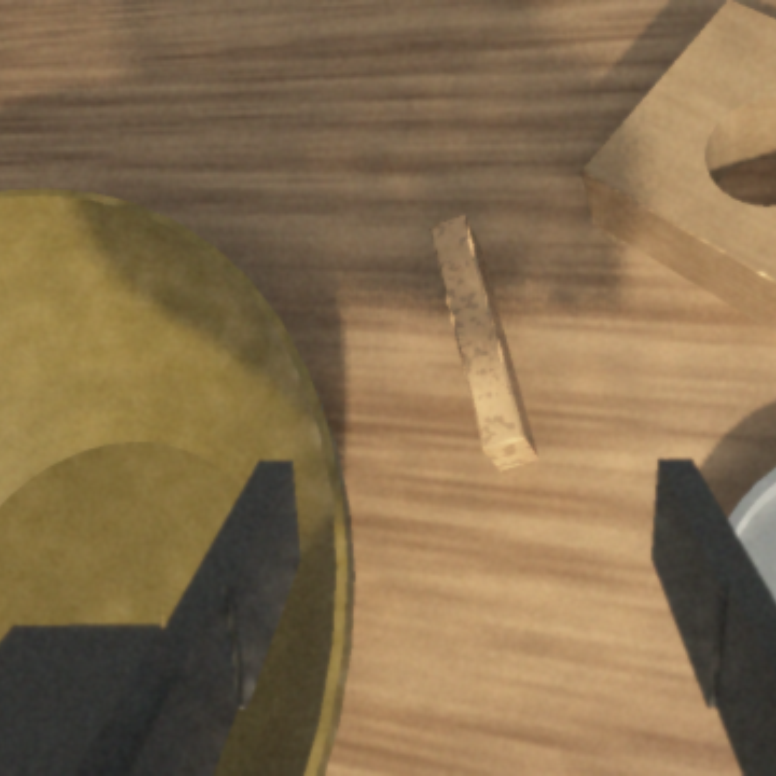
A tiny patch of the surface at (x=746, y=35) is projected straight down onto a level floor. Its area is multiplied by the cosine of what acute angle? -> Approximately 0°
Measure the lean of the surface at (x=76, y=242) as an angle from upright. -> Approximately 24°
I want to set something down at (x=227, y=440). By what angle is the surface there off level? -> Approximately 48°
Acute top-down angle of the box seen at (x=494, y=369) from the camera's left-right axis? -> Approximately 79°
